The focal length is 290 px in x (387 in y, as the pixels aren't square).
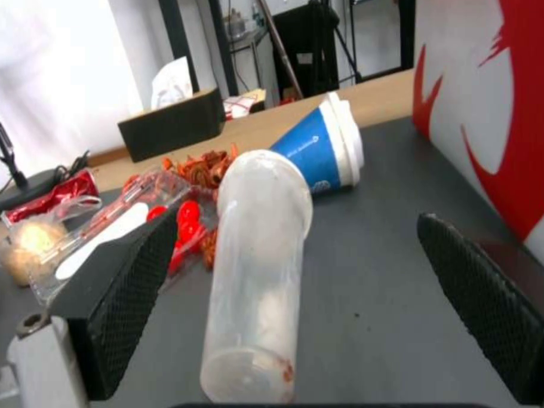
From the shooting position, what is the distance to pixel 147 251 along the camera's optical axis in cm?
9.5

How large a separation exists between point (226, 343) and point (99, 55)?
29.37 inches

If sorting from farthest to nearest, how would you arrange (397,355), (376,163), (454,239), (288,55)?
(288,55) > (376,163) > (397,355) > (454,239)

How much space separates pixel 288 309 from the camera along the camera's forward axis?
0.625 ft

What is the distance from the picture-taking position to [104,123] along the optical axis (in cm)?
76.9

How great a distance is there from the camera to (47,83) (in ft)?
2.53

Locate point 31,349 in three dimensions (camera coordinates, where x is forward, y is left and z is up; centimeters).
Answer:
(6.0, 5.0, -2.3)

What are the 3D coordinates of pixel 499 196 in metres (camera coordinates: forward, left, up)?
(0.245, -0.193, 0.005)

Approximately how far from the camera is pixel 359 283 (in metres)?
0.25

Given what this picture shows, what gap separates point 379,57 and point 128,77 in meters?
2.22

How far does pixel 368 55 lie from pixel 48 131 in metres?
2.30

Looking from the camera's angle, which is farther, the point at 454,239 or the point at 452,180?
the point at 452,180

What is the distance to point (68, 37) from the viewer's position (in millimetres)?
716

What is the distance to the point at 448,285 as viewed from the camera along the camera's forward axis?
104mm

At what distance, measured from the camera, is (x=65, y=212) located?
18.87 inches

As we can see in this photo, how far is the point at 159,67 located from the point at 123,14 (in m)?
0.15

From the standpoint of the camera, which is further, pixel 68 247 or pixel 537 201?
pixel 68 247
